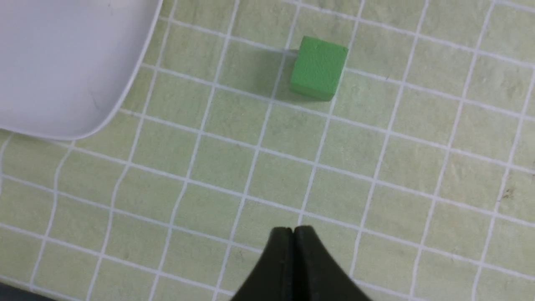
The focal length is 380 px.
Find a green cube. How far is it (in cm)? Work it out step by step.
Position in the image: (318, 67)
Endpoints: (294, 61), (340, 75)
Size in the image = sqrt((340 - 294)^2 + (75 - 61)^2) = 48 px
True size: about 3.5 cm
Distance = focal length * true size / size in the image = 380 * 3.5 / 48 = 27.7 cm
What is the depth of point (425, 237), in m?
0.304
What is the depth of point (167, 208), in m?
0.311
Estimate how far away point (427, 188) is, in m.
0.305
